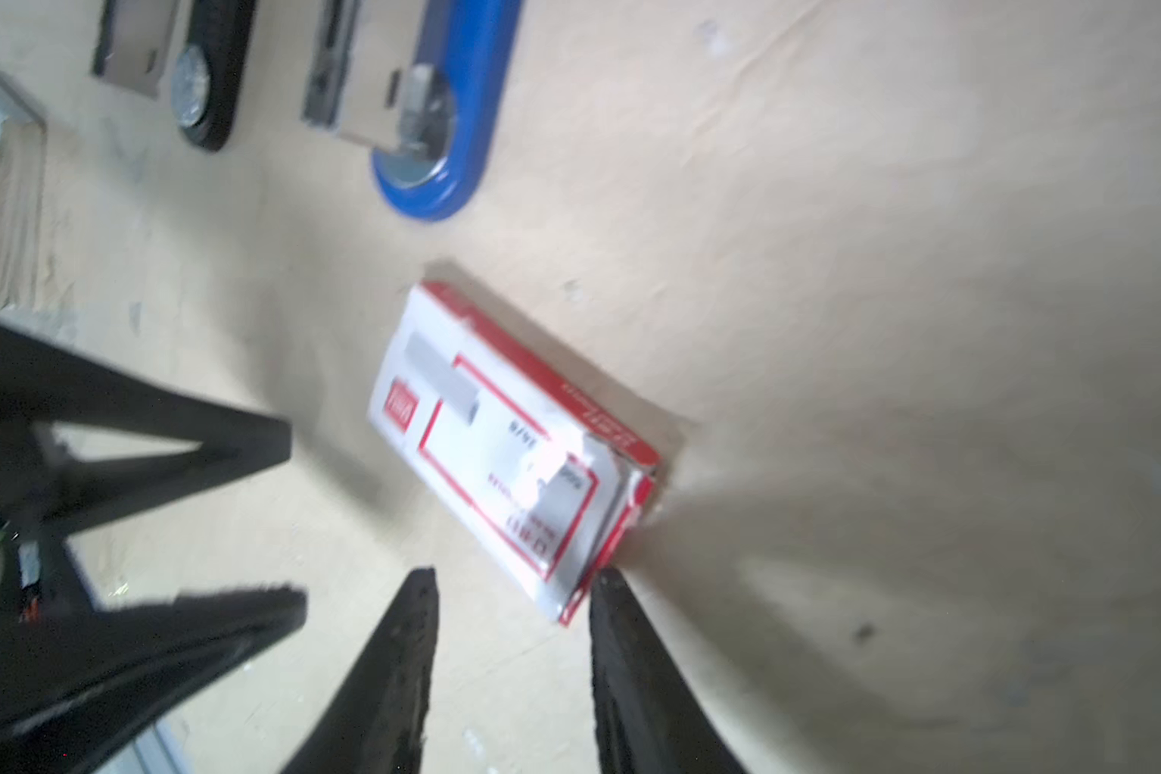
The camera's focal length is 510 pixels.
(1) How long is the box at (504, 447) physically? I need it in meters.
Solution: ~0.070 m
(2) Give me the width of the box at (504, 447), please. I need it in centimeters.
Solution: ~4.1 cm
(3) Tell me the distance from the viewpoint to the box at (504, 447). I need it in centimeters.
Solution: ~11.3 cm
